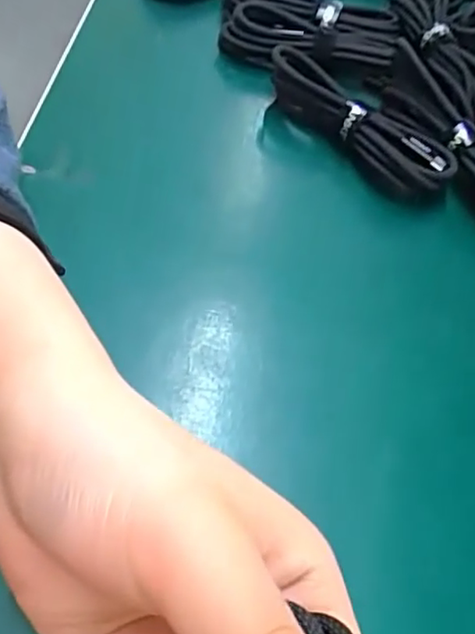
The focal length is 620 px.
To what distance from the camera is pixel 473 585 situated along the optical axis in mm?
227

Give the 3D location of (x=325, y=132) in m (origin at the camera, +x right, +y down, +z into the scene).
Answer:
(0.047, -0.099, 0.355)

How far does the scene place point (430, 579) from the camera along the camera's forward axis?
0.227 metres

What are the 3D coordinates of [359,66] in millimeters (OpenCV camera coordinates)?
(70, -142, 378)

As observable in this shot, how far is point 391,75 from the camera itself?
369 millimetres

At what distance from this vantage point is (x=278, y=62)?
357 millimetres

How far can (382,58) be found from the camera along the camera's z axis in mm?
375

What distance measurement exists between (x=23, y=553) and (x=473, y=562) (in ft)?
0.550

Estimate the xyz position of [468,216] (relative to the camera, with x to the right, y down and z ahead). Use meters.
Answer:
(0.119, -0.050, 0.336)

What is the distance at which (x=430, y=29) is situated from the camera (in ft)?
1.253

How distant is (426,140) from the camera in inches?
13.31

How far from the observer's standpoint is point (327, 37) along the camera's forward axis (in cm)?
37.8

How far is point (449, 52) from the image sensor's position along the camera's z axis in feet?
1.236
